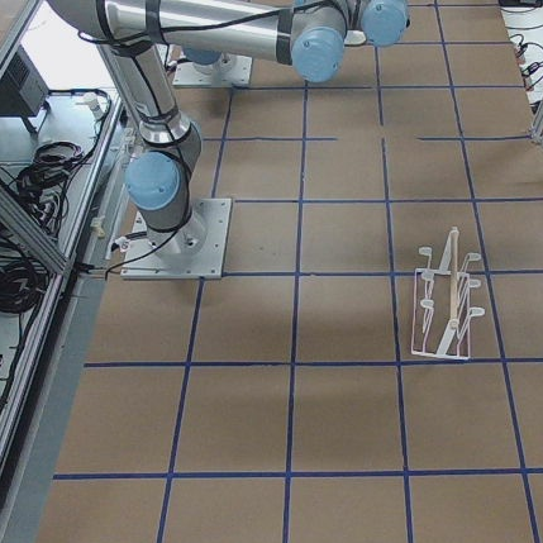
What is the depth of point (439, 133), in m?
1.435
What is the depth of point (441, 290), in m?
1.148
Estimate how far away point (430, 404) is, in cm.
101.1
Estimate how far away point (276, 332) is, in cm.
110.1
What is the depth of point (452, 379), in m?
1.039
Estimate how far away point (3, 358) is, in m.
1.772
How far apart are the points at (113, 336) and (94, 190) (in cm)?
142.0
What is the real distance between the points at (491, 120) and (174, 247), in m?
1.021
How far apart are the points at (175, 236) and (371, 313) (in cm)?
51.4
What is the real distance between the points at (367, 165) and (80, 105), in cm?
193.4
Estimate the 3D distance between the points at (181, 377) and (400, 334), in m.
0.508
